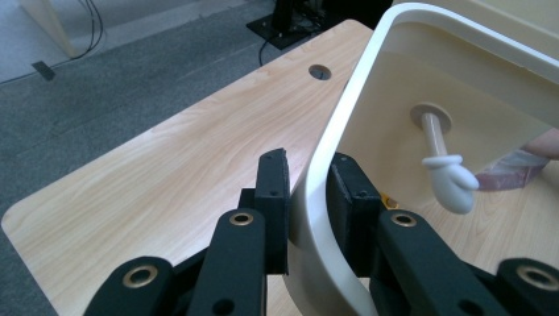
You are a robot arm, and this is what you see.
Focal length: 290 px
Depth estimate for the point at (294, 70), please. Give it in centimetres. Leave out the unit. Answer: 58.5
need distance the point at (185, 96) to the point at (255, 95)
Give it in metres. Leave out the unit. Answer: 0.962
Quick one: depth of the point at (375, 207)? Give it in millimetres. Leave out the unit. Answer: 77
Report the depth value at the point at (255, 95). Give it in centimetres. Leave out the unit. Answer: 52.5
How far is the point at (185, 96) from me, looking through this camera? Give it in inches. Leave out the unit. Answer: 54.2
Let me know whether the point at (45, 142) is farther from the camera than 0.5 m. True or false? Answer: true
